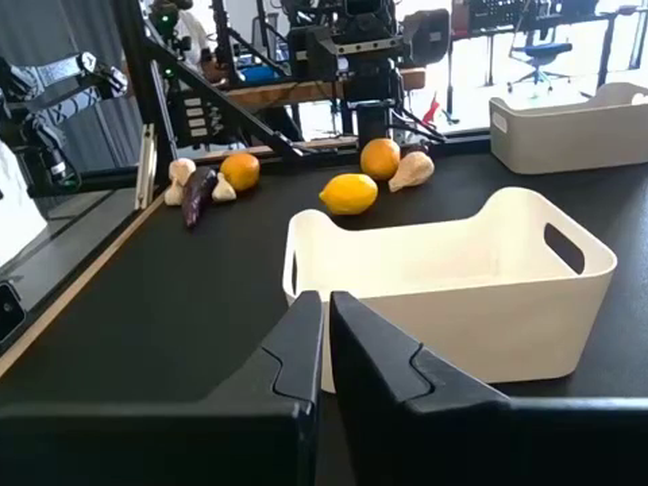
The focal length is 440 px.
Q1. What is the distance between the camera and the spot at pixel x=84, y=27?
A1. Maybe 3.080 metres.

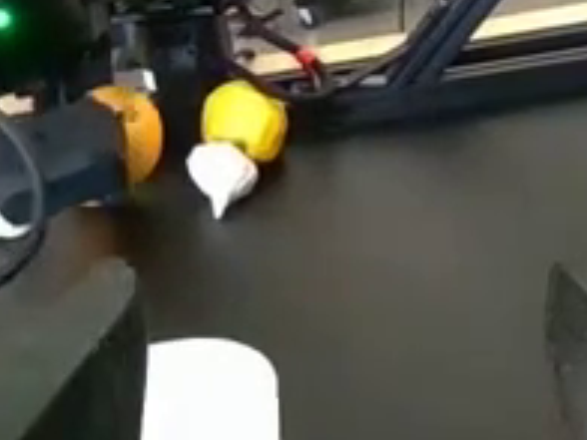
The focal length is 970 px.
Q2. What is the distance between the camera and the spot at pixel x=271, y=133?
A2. Maybe 0.543 metres.

